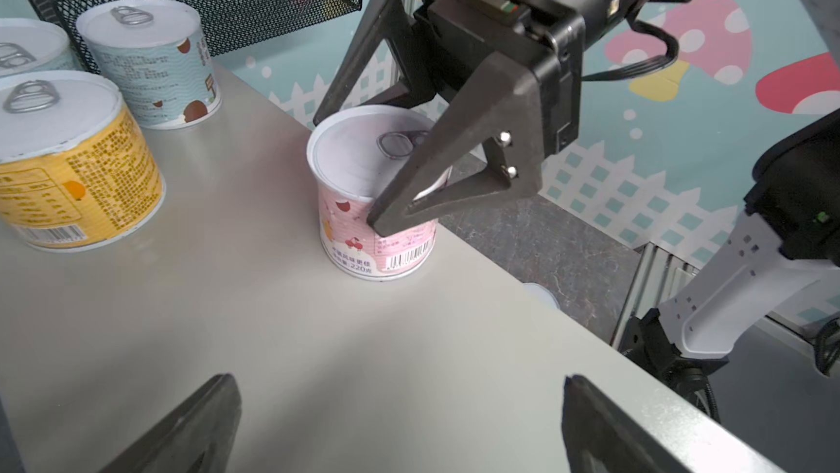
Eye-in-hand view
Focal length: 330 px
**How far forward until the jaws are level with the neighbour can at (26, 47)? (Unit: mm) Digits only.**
158

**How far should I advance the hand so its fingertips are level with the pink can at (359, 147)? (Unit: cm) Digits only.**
10.4

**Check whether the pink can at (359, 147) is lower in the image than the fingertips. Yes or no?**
No.

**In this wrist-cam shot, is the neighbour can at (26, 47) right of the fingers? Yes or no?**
No.

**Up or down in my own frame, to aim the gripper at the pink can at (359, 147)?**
up

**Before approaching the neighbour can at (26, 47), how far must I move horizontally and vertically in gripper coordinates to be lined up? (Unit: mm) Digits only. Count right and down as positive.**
[-222, -81]

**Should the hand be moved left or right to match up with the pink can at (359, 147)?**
left

